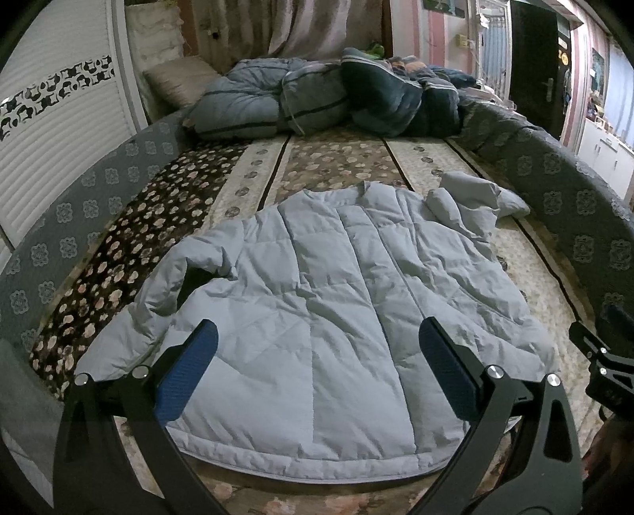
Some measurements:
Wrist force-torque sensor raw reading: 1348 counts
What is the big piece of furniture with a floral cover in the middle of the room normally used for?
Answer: It is normally used for sleeping or resting on.
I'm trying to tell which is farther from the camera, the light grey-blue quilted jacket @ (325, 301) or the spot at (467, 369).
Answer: The light grey-blue quilted jacket @ (325, 301).
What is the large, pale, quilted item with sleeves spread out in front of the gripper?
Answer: It is a puffer jacket.
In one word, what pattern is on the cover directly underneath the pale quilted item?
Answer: Floral
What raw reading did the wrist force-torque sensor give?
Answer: The wrist force-torque sensor gave a raw reading of 1348 counts.
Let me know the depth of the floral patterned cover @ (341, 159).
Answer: 81.8 centimeters.
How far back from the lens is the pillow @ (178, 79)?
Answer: 117.1 centimeters.
